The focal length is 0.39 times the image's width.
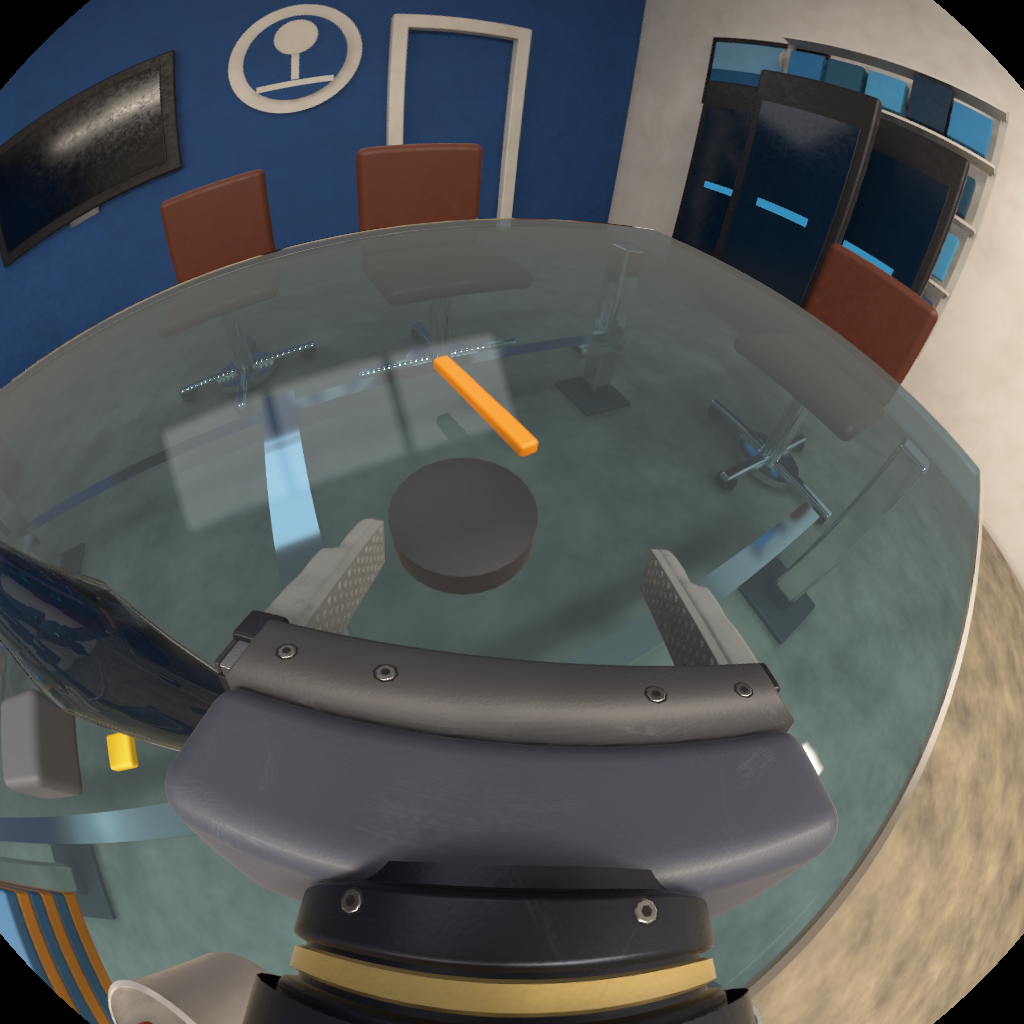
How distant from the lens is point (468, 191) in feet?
4.490

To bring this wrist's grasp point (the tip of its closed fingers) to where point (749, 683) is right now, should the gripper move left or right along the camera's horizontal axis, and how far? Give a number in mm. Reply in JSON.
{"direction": "right", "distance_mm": 49}

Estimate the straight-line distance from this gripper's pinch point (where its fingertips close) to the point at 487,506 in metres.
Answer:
0.126

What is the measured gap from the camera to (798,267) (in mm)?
1892

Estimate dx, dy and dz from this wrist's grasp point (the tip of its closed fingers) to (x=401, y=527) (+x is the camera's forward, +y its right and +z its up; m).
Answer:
(0.109, -0.079, 0.008)

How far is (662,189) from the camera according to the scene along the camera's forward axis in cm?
342.6

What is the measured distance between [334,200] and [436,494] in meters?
4.375

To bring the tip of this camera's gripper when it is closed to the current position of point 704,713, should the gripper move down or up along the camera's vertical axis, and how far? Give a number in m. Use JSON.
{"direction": "down", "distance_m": 0.019}

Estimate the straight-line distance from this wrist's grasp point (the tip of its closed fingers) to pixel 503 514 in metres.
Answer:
0.122

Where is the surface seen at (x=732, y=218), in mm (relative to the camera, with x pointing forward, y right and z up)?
(2138, 1680, 2236)

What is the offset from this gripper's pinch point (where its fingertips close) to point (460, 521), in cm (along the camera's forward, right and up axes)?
(11.2, -3.7, 1.2)

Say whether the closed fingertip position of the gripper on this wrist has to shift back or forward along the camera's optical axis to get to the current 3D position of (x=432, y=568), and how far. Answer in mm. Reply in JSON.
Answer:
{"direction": "forward", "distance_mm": 93}

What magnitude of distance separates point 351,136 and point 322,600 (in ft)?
14.886

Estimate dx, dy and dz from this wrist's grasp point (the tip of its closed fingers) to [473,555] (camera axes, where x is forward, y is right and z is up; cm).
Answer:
(9.9, -2.7, -1.0)

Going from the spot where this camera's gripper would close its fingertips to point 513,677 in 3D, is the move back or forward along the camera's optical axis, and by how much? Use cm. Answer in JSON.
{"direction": "back", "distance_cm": 9.3}

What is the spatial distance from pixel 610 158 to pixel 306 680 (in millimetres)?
5946

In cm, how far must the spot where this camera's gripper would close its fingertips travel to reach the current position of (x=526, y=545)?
11.2

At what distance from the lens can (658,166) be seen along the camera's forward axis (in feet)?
10.748

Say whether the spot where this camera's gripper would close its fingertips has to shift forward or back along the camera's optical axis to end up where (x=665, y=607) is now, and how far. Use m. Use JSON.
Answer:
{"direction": "back", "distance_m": 0.028}

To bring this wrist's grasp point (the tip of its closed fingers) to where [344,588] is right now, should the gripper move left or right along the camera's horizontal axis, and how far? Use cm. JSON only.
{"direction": "left", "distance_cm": 5.6}
